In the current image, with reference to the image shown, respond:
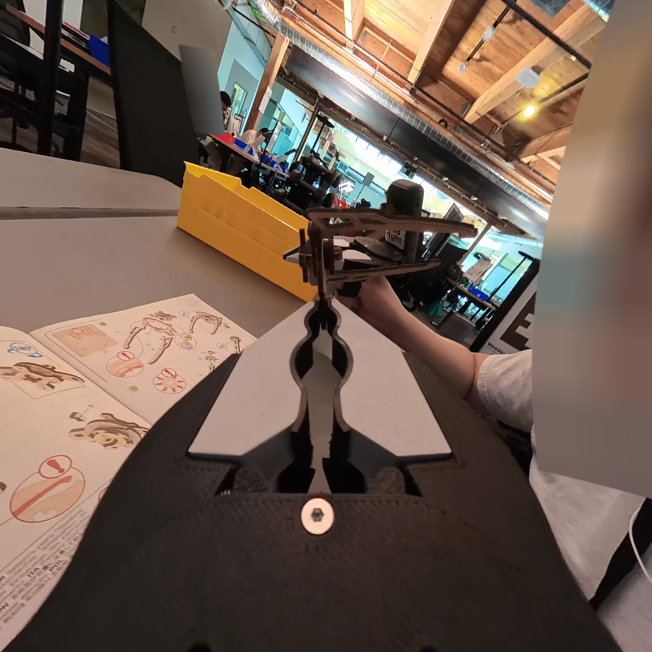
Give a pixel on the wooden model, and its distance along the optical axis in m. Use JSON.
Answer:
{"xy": [352, 247], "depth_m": 0.358}

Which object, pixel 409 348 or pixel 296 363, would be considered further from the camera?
pixel 409 348

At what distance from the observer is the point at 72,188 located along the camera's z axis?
0.39 m

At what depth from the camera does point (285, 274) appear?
0.48 m

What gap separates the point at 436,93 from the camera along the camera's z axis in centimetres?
497.6

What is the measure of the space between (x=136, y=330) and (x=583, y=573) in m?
0.44

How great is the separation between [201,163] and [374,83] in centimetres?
337.3

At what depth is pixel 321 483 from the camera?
0.20 meters

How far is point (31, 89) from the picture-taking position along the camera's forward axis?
1686 millimetres

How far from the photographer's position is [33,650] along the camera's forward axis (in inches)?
1.56

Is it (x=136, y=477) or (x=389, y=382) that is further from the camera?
(x=389, y=382)

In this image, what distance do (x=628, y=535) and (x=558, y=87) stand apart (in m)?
5.47

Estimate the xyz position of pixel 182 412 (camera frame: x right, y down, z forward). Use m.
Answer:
(-0.039, 0.024, 0.075)

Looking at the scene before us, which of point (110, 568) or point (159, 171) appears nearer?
point (110, 568)

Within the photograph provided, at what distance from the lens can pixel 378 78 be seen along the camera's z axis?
490.4cm

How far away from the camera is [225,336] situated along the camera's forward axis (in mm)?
289

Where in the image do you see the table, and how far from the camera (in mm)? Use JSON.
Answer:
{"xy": [106, 254], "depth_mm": 300}

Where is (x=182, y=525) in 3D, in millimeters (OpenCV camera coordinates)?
(-26, 36, 49)

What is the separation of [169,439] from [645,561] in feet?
1.17
